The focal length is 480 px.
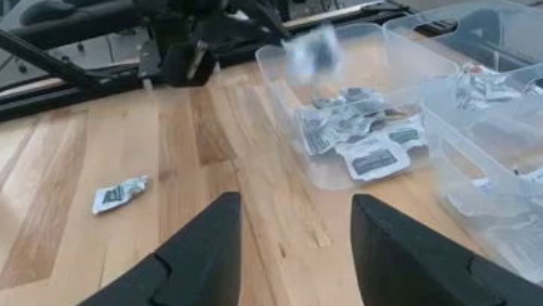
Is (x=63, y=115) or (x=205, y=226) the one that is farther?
(x=63, y=115)

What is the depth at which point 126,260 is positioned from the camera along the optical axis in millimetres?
359

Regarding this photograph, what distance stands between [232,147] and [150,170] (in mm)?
84

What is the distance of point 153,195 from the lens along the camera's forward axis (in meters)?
0.43

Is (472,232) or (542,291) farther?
(472,232)

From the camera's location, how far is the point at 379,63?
61.5 centimetres

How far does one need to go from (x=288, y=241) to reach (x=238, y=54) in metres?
0.42

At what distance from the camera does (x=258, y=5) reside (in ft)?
1.42

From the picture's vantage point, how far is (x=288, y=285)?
12.31 inches

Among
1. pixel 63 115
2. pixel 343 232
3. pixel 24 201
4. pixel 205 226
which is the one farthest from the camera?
pixel 63 115

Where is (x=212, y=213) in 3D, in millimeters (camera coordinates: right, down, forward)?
(-11, 12, 94)

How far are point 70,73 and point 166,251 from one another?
671 millimetres

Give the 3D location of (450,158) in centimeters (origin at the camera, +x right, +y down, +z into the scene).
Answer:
(12.6, 0.3, 34.8)

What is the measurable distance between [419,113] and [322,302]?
0.25 m

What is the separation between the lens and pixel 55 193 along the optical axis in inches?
18.19

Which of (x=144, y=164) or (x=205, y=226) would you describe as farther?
(x=144, y=164)

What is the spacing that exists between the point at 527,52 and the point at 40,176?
0.52 metres

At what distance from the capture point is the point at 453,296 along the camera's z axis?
2.56 inches

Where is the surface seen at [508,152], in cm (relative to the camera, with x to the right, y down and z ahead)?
(19.2, -0.1, 40.0)

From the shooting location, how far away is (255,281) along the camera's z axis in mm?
321

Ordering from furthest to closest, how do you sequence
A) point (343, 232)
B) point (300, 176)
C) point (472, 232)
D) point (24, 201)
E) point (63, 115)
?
point (63, 115), point (24, 201), point (300, 176), point (343, 232), point (472, 232)

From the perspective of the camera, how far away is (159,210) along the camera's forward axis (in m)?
0.41

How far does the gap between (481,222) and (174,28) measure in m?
0.34
